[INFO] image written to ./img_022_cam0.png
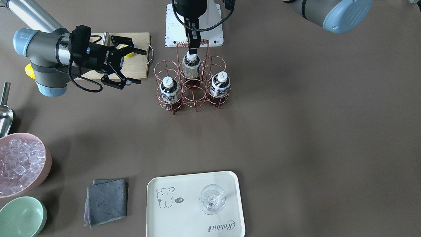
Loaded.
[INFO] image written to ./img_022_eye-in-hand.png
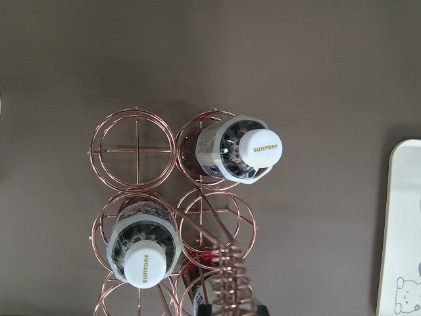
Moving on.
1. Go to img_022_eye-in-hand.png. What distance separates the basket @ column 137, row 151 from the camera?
17.1 inches
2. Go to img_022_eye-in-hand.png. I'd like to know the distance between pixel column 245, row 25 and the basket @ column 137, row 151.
9.5 inches
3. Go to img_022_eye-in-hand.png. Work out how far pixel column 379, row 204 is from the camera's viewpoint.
18.8 inches
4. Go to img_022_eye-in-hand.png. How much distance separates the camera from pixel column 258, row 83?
17.9 inches
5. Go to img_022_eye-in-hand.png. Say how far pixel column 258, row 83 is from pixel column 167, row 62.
5.4 inches
